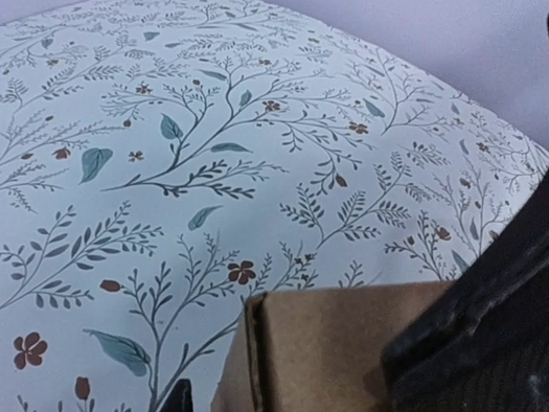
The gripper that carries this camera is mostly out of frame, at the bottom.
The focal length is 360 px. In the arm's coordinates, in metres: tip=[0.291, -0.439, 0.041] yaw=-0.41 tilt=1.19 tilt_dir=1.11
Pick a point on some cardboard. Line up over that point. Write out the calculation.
Cardboard: at (301, 396)
Going straight down, the gripper lands at: (225, 395)
Offset right in the image ≈ 0.005 m
Offset up in the image ≈ -0.013 m
Image right, in the arm's axes = (cos(yaw), sin(yaw)) = (cos(-0.41), sin(-0.41)) = (0.917, -0.399)
Image up, in the arm's axes = (-sin(yaw), cos(yaw)) = (0.399, 0.917)
Move = offset right × image right + offset up × image up = 0.005 × (0.917, -0.399) + (-0.013) × (0.399, 0.917) = (-0.001, -0.014) m
Target = tip + move = (0.291, -0.439) + (-0.001, -0.014) = (0.290, -0.453) m
Length of the move = √((-0.001)² + (-0.014)²) = 0.014 m
Lined up before moving (within 0.02 m)? 0.014 < 0.02, so yes
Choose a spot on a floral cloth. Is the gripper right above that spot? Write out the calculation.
Floral cloth: at (127, 164)
Going straight down, the gripper lands at: (225, 395)
Offset right in the image ≈ -0.057 m
Offset up in the image ≈ 0.141 m
Image right, in the arm's axes = (cos(yaw), sin(yaw)) = (cos(-0.41), sin(-0.41)) = (0.917, -0.399)
Image up, in the arm's axes = (-sin(yaw), cos(yaw)) = (0.399, 0.917)
Move = offset right × image right + offset up × image up = -0.057 × (0.917, -0.399) + 0.141 × (0.399, 0.917) = (0.004, 0.152) m
Target = tip + move = (0.291, -0.439) + (0.004, 0.152) = (0.295, -0.287) m
Length of the move = √(0.004² + 0.152²) = 0.152 m
Lined up (within 0.02 m)? 0.152 ≥ 0.02, so no
